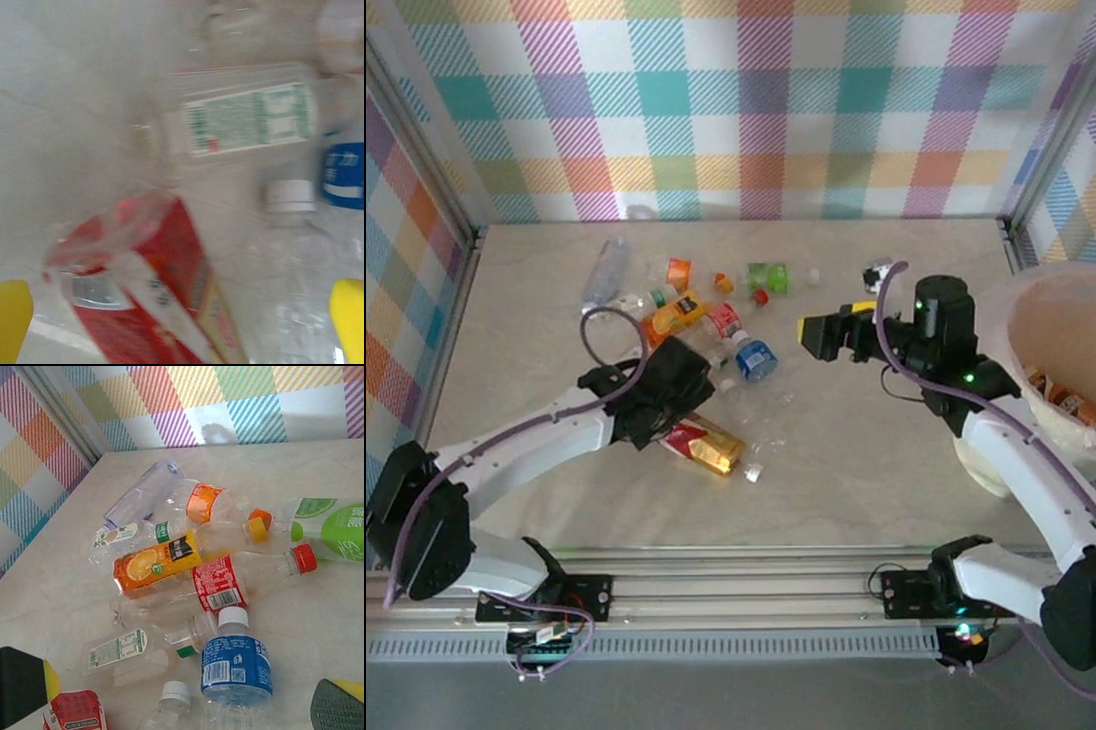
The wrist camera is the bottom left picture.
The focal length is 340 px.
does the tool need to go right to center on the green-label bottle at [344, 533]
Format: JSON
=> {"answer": true}
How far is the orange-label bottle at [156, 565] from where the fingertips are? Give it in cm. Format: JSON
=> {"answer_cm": 34.6}
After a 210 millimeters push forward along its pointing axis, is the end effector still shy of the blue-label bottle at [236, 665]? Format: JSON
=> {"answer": false}
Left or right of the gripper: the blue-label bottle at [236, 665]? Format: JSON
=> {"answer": "right"}
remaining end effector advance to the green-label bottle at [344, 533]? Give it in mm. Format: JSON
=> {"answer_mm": 247}
